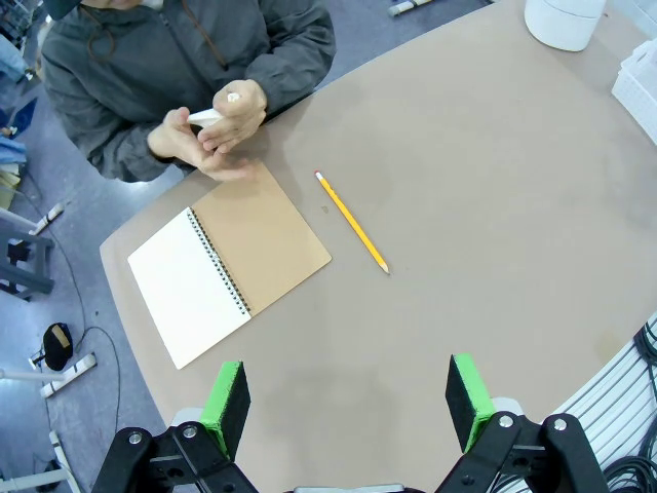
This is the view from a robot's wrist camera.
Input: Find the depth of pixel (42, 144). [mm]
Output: 1969 mm
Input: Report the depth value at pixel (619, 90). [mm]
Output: 449 mm
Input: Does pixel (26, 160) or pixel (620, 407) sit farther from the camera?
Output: pixel (26, 160)
